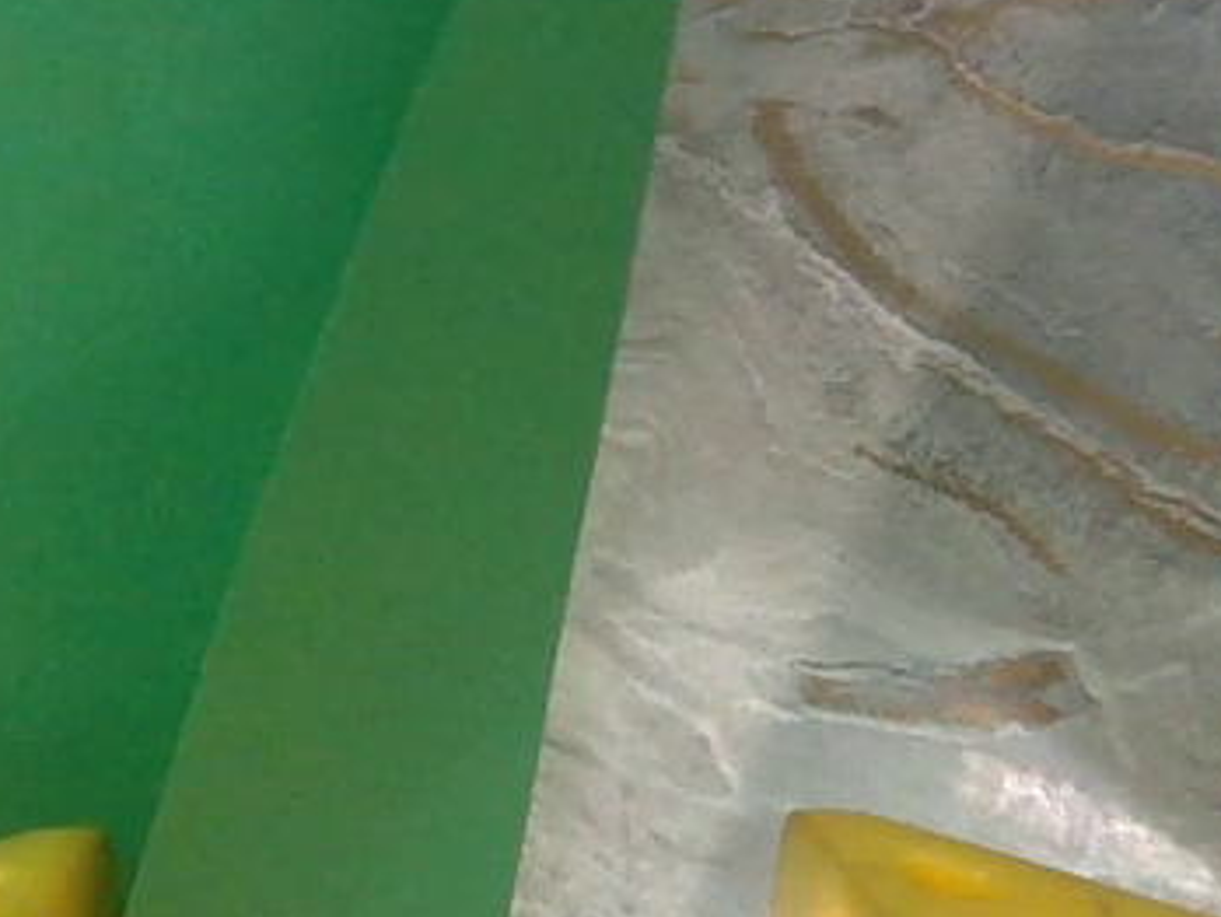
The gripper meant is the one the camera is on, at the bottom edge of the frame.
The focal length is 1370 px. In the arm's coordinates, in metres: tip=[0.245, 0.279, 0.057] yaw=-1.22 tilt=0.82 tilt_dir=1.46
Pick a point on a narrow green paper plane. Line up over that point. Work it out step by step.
Narrow green paper plane: pixel (75, 225)
Where the gripper would land: (450, 886)
Offset right in the picture ≈ -0.021 m
Offset up in the picture ≈ 0.045 m
Picture right, in the arm's axes = (cos(yaw), sin(yaw)) = (cos(-1.22), sin(-1.22)) = (0.344, -0.939)
Picture up, in the arm's axes = (-sin(yaw), cos(yaw)) = (0.939, 0.344)
Move = offset right × picture right + offset up × picture up = -0.021 × (0.344, -0.939) + 0.045 × (0.939, 0.344) = (0.035, 0.035) m
Target = tip + move = (0.245, 0.279) + (0.035, 0.035) = (0.280, 0.314) m
Length of the move = √(0.035² + 0.035²) = 0.049 m
Lined up already (within 0.02 m)? 0.049 ≥ 0.02, so no
